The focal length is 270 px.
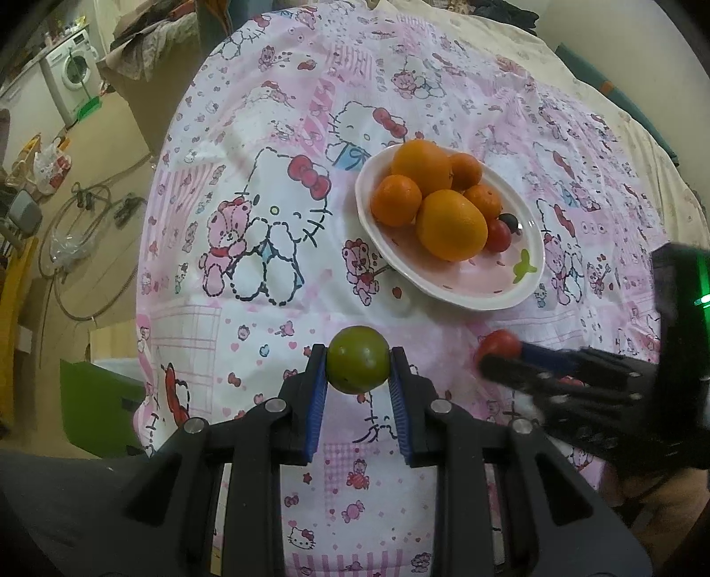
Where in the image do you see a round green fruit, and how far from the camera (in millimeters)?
[359, 366], 106 millimeters

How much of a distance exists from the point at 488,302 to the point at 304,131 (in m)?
0.240

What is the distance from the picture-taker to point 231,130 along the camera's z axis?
23.4 cm

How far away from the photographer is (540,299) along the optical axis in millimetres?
228

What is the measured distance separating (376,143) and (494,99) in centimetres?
32.2

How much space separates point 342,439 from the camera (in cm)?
15.3

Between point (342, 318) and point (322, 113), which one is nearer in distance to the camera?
point (342, 318)

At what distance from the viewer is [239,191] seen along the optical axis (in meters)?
0.203

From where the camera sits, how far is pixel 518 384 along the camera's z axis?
0.433ft

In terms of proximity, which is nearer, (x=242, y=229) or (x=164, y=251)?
(x=242, y=229)

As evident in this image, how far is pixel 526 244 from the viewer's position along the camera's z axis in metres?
0.242

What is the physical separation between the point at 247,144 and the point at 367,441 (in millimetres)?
266

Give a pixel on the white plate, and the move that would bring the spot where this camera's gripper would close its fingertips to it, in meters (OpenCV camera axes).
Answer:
[528, 283], offset (0.153, -0.036, 0.080)

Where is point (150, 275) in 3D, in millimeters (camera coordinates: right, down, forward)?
(-202, -9, 211)

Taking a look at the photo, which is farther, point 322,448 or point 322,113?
point 322,113

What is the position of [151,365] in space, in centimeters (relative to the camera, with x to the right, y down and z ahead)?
(-18.8, 7.4, 19.2)

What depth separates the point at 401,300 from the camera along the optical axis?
0.208m

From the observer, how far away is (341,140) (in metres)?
0.264

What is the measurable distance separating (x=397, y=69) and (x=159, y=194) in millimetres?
403
